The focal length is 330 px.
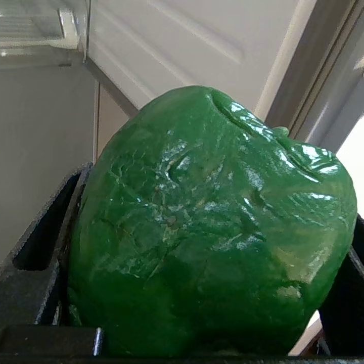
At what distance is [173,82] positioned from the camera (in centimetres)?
38.7

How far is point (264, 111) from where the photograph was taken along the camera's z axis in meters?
0.298

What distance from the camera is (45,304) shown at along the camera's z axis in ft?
0.220

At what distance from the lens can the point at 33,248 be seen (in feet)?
0.269

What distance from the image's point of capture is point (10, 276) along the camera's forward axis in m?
0.072
